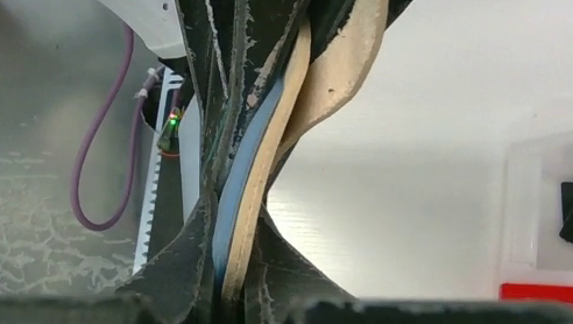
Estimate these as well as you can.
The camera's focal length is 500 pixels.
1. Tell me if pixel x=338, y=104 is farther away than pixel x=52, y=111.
No
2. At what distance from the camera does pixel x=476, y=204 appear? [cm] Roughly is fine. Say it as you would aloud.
Forty-seven centimetres
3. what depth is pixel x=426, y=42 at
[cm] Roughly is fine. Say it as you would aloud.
Fifty-three centimetres
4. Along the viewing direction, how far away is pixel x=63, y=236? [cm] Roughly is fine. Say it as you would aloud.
Fifty-two centimetres
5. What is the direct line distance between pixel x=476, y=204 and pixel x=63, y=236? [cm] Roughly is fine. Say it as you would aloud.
Forty-one centimetres
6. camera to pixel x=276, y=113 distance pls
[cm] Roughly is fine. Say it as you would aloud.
Eleven centimetres
